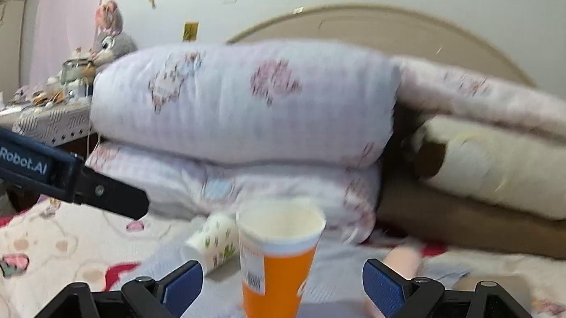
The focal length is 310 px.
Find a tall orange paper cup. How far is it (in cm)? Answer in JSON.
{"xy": [281, 270], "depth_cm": 27.3}
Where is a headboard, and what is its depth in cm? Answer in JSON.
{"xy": [390, 29], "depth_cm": 82.4}
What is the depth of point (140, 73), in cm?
53.3
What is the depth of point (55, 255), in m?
0.421
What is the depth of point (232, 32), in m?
1.089
